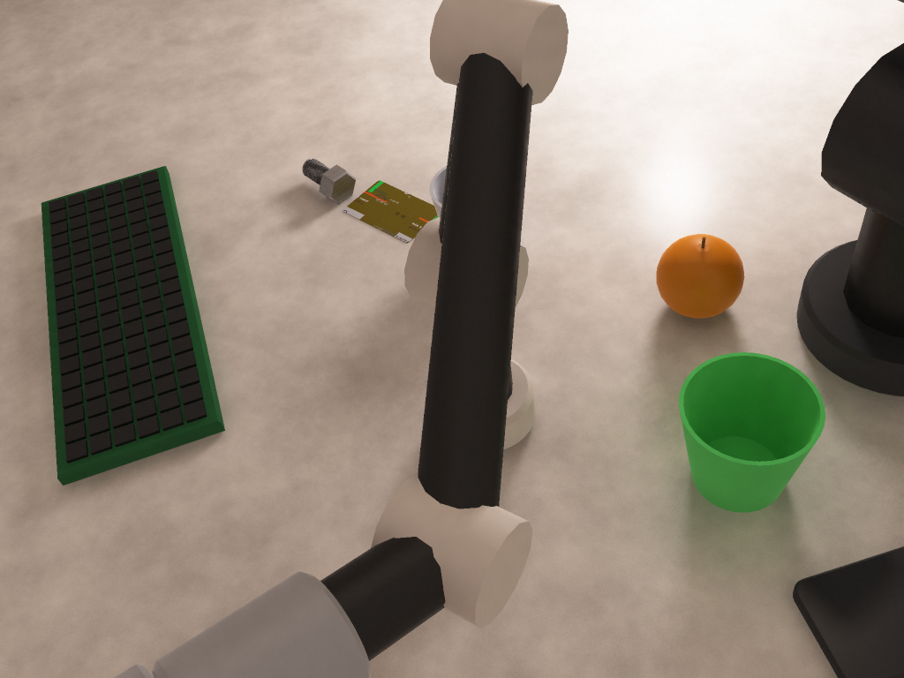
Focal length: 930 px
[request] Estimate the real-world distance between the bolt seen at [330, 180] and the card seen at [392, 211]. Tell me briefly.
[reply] They're about 6.6 centimeters apart.
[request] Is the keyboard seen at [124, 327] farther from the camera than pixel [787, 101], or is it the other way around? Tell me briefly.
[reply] Pixel [787, 101] is further away.
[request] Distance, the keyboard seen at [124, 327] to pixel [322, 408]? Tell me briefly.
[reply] Looks like 20.3 centimeters.
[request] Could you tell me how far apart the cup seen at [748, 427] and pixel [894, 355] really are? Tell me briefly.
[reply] About 11.8 centimeters.
